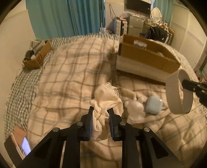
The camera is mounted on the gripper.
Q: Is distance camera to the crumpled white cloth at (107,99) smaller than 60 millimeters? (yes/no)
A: no
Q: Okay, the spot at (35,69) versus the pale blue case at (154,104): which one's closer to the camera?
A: The pale blue case at (154,104), by the look of it.
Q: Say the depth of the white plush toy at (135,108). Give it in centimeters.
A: It's roughly 17.5 centimeters from the lens.
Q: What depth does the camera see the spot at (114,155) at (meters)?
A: Roughly 0.102 meters.
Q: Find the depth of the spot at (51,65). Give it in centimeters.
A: That's 28.1 centimeters.
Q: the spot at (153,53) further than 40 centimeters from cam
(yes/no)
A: no
